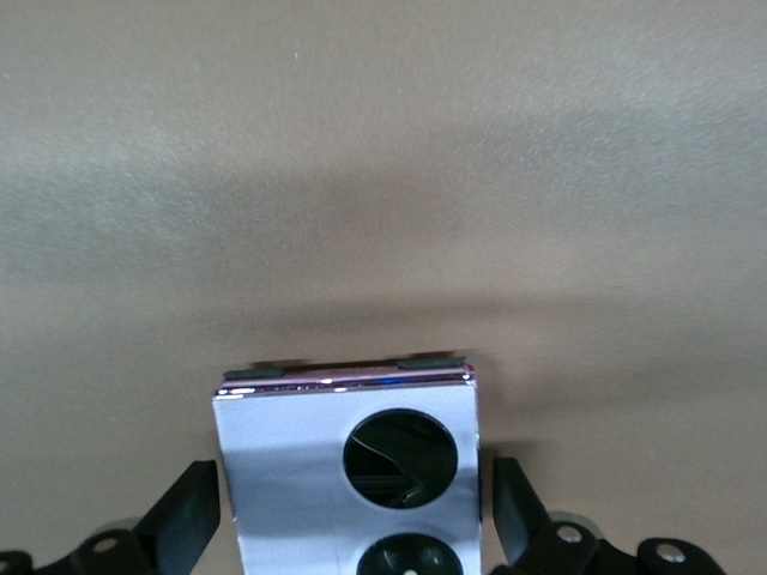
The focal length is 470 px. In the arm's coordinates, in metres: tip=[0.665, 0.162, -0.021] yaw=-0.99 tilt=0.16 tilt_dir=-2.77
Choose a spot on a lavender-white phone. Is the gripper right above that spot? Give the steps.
Lavender-white phone: pixel (288, 467)
Where the gripper would land: (358, 468)
Error right in the picture ≈ -0.017 m
Error up in the picture ≈ 0.020 m
Picture right, in the arm's axes = (cos(yaw), sin(yaw)) = (cos(-0.99), sin(-0.99)) = (0.549, -0.836)
Picture up, in the arm's axes = (-sin(yaw), cos(yaw)) = (0.836, 0.549)
Move = error right × picture right + error up × picture up = -0.017 × (0.549, -0.836) + 0.020 × (0.836, 0.549) = (0.007, 0.025) m
Target = tip + move = (0.665, 0.162) + (0.007, 0.025) = (0.672, 0.187) m
Length of the move = √(0.007² + 0.025²) = 0.026 m
Lined up (within 0.02 m)? 0.026 ≥ 0.02, so no
